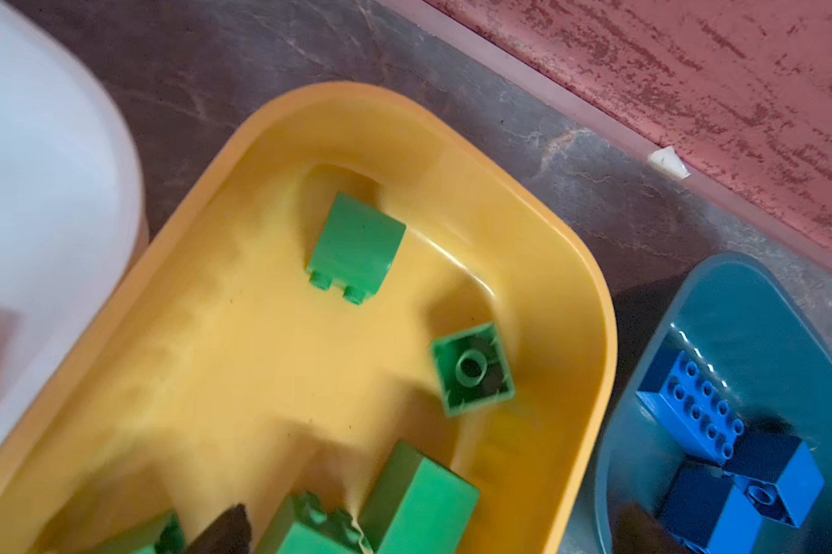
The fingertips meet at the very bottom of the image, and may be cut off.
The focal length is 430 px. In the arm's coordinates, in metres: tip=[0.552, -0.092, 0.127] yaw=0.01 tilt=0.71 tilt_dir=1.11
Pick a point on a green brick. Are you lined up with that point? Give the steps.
Green brick: pixel (420, 503)
Where the gripper would land, going straight down: (341, 443)
Error right in the picture ≈ 0.027 m
Error up in the picture ≈ -0.019 m
Picture right, in the arm's axes = (cos(yaw), sin(yaw)) = (cos(0.01), sin(0.01)) = (1.000, 0.010)
Picture up, in the arm's axes = (-sin(yaw), cos(yaw)) = (-0.010, 1.000)
Move = error right × picture right + error up × picture up = 0.027 × (1.000, 0.010) + (-0.019) × (-0.010, 1.000) = (0.027, -0.019) m
New position = tip + move = (0.552, -0.092) + (0.027, -0.019) = (0.579, -0.111) m
Length of the move = √(0.027² + (-0.019)²) = 0.033 m
Lined up (within 0.02 m)? 0.033 ≥ 0.02, so no
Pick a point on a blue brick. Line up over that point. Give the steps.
Blue brick: pixel (676, 393)
Where the gripper would land, going straight down: (341, 443)
Error right in the picture ≈ 0.188 m
Error up in the picture ≈ 0.015 m
Picture right, in the arm's axes = (cos(yaw), sin(yaw)) = (cos(0.01), sin(0.01)) = (1.000, 0.010)
Picture up, in the arm's axes = (-sin(yaw), cos(yaw)) = (-0.010, 1.000)
Move = error right × picture right + error up × picture up = 0.188 × (1.000, 0.010) + 0.015 × (-0.010, 1.000) = (0.188, 0.017) m
New position = tip + move = (0.552, -0.092) + (0.188, 0.017) = (0.740, -0.075) m
Length of the move = √(0.188² + 0.017²) = 0.189 m
Already lined up (within 0.02 m)? 0.189 ≥ 0.02, so no
